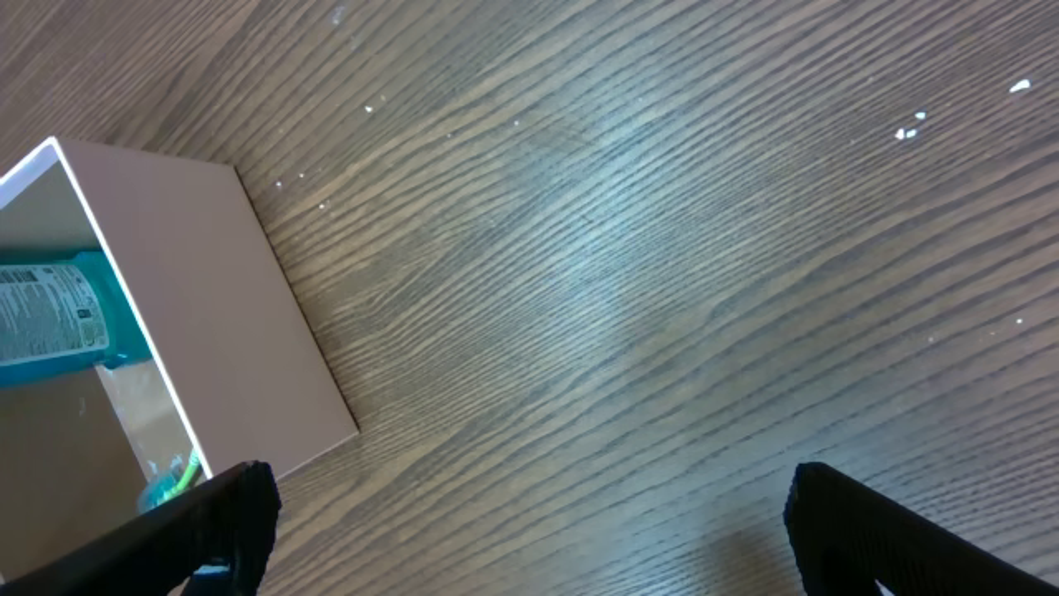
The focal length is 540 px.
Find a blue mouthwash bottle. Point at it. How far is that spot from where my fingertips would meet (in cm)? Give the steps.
Where the fingertips would meet: pixel (523, 493), depth ≈ 9.5 cm
Blue mouthwash bottle: pixel (68, 322), depth ≈ 30.5 cm
Forward = object depth − fingertip depth = 30.5 − 9.5 = 21.0 cm
Right of the fingertips ≈ -26.2 cm
Down from the fingertips ≈ -2.0 cm
Total distance = √(forward² + right² + down²) = √(21.0² + (-26.2)² + (-2.0)²) = 33.6 cm
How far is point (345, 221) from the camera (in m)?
0.32
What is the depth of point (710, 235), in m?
0.26
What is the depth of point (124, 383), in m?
0.38
